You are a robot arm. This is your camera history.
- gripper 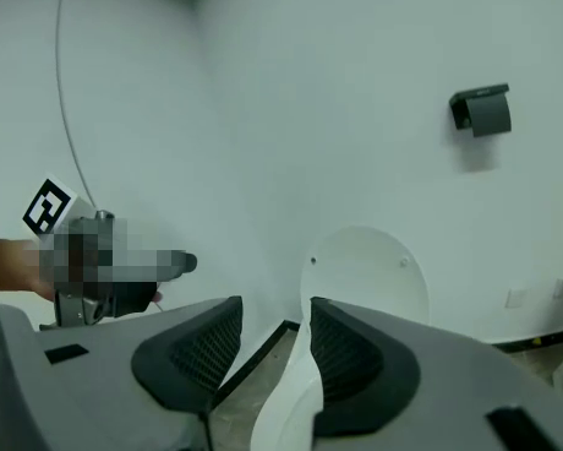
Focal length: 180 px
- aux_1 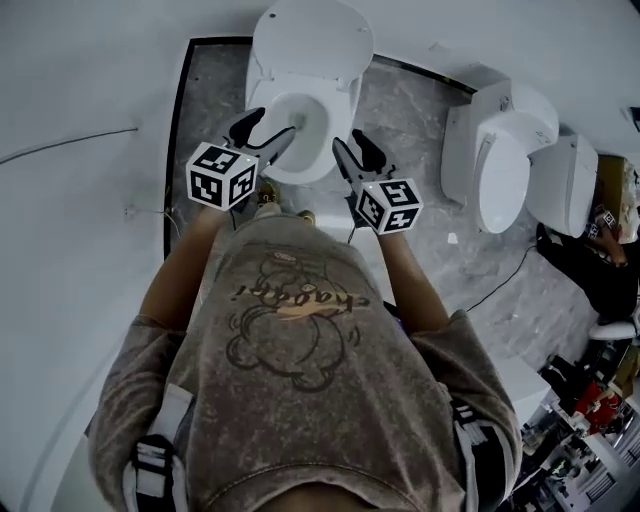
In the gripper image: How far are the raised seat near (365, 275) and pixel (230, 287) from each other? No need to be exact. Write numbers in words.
twenty-eight inches
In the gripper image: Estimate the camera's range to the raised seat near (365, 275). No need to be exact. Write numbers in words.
nineteen inches
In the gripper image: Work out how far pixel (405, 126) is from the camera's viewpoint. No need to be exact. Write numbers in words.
twenty inches
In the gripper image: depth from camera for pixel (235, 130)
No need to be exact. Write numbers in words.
thirty-six inches
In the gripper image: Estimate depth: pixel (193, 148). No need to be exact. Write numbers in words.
thirty-one inches
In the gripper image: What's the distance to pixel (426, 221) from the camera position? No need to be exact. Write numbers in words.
twenty-three inches
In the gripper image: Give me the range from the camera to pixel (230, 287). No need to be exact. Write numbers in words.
thirty-eight inches
